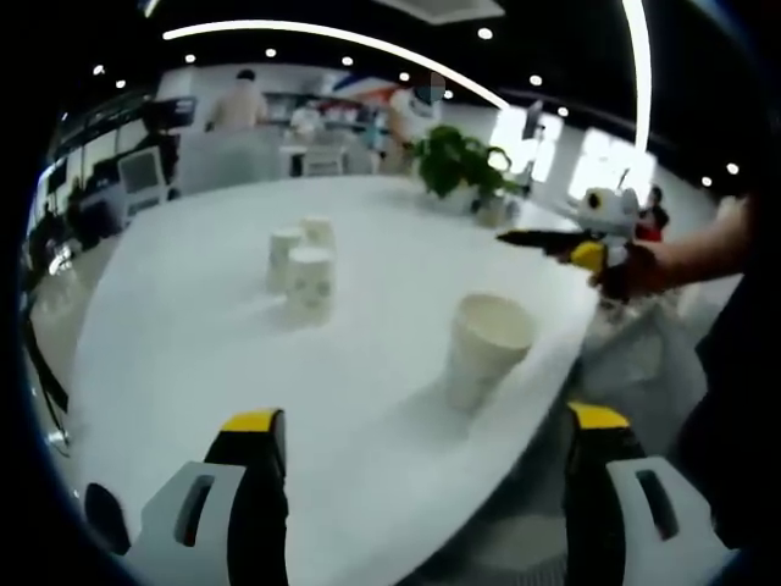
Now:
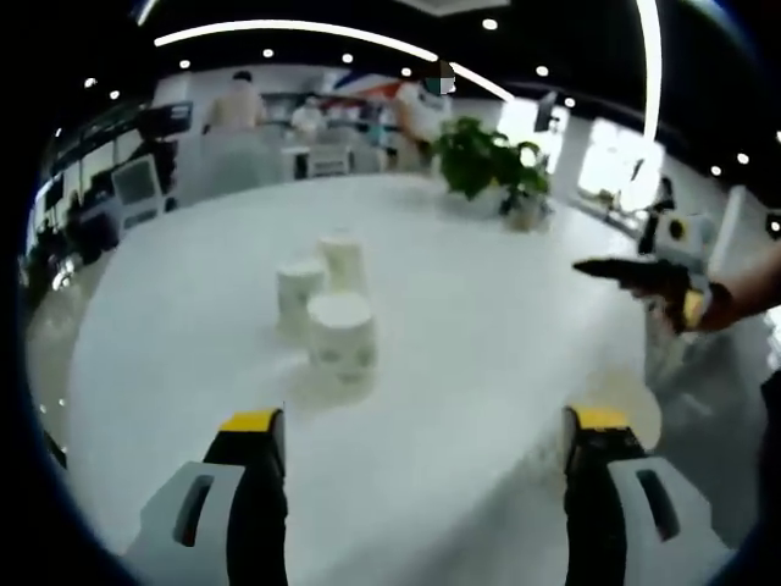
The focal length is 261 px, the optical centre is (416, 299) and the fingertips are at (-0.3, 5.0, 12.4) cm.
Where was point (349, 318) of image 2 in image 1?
[314, 258]
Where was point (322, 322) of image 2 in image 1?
[297, 260]
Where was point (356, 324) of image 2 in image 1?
[318, 261]
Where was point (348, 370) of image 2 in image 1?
[310, 296]
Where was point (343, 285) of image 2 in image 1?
[316, 245]
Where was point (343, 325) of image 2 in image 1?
[309, 261]
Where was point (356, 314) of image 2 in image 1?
[319, 256]
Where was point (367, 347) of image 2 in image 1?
[325, 280]
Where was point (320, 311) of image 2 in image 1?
[296, 255]
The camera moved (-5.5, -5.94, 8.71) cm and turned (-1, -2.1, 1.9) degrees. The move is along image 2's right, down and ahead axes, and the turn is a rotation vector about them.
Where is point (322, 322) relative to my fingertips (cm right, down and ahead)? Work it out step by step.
Match in image 1: (297, 260)
Lens distortion: too large to triangulate
Depth ≈ 17.4 cm
Right of the camera ≈ -6.6 cm
Down from the camera ≈ 1.6 cm
From the fingertips = (right, down, depth) - fingertips = (-6.6, 1.6, 17.4) - (-0.3, 5.0, 12.4) = (-6.3, -3.4, 5.0) cm
Between the fingers? no
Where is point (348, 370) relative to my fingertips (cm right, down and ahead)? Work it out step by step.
Match in image 1: (310, 296)
Lens distortion: small
With the camera's turn undone = (310, 296) rotated by (1, 2.1, -1.9) degrees = (321, 295)
Disparity in y = 295 - 370 = -75 px
Pixels from centre = 295 - 299 = -4 px
Depth = (focal length · move down - pixels from centre · move ahead) / disparity = (261 · (-5.94) - (-4) · 8.71) / (-75) = (-1550.34 - (-34.84)) / (-75) = -1515.5 / (-75) = 20.2 cm
Right of the camera ≈ -5.6 cm
Down from the camera ≈ 5.8 cm
From the fingertips = (right, down, depth) - fingertips = (-5.6, 5.8, 20.2) - (-0.3, 5.0, 12.4) = (-5.3, 0.8, 7.8) cm
Between the fingers? no
